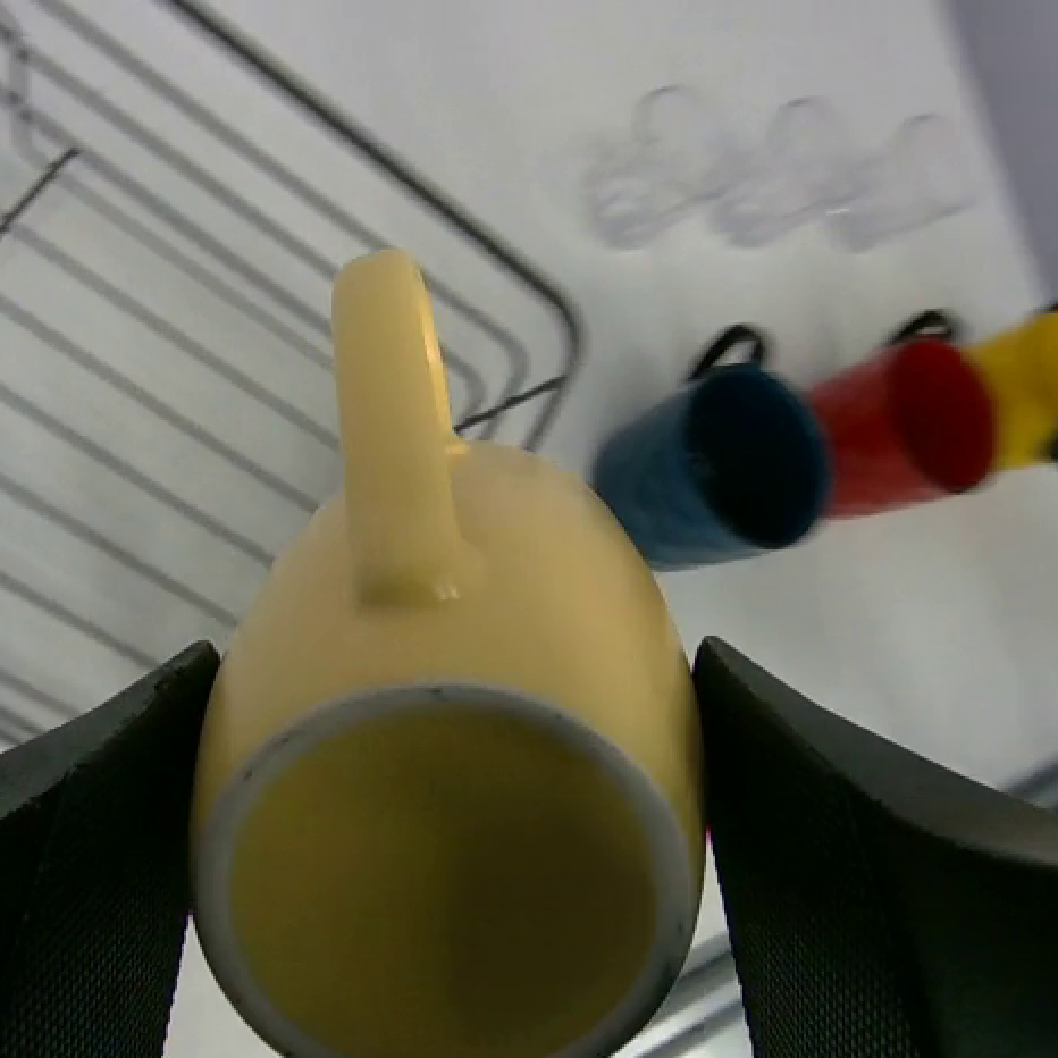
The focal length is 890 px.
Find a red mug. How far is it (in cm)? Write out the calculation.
Location: (913, 414)
Edges: (885, 350), (919, 501)
Span in the image = √((919 - 885)² + (501 - 350)²) = 155 px
True span ≈ 8.1 cm
Distance from the camera = focal length × true span / span in the image = 890 × 8.1 / 155 = 46.5 cm
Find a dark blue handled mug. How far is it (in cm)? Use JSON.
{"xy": [716, 477], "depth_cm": 47.7}
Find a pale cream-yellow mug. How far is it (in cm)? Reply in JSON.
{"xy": [448, 861], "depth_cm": 9.2}
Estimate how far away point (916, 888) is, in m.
0.072
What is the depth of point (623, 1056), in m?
0.414
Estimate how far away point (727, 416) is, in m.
0.448
